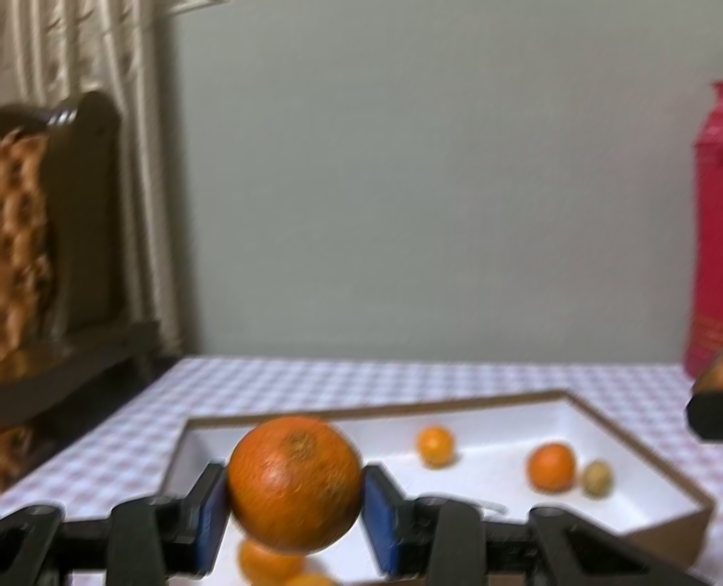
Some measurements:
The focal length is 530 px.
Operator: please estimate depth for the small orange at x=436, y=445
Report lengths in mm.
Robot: 404 millimeters
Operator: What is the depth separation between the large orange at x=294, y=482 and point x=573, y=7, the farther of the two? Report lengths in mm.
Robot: 493 millimeters
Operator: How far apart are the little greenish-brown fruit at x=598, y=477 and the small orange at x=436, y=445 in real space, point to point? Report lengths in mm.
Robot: 131 millimeters
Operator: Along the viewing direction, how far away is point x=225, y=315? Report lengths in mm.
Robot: 777 millimeters
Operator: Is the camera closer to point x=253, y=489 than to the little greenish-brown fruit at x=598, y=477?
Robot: yep
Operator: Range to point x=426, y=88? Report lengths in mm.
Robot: 674 millimeters
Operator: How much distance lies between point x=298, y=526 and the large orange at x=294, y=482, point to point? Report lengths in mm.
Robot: 11 millimeters
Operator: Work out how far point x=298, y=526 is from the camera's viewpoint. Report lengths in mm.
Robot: 121 millimeters
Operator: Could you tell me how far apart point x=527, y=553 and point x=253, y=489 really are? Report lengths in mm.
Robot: 69 millimeters
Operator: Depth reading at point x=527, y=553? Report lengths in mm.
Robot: 89 millimeters
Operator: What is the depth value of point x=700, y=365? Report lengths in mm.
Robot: 558 millimeters
